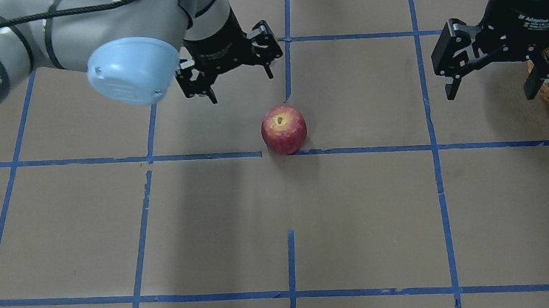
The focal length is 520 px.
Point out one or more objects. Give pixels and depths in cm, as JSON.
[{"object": "red yellow apple", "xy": [283, 127], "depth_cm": 83.0}]
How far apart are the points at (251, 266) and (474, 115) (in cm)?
46.5
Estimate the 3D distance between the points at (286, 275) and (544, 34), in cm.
49.2
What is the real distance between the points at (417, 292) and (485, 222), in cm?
16.2
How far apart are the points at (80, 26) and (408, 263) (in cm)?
57.6
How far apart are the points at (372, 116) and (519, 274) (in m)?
0.344
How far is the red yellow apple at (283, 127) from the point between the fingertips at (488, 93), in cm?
32.8
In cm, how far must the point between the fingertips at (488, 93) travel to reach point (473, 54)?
7.4
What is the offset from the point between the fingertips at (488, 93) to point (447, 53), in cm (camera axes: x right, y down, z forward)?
-7.1, -3.3, -6.7
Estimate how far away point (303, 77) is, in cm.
94.6
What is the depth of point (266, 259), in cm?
80.8
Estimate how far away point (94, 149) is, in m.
0.910
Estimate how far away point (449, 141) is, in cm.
87.4
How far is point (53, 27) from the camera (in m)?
0.479
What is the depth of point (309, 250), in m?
0.809
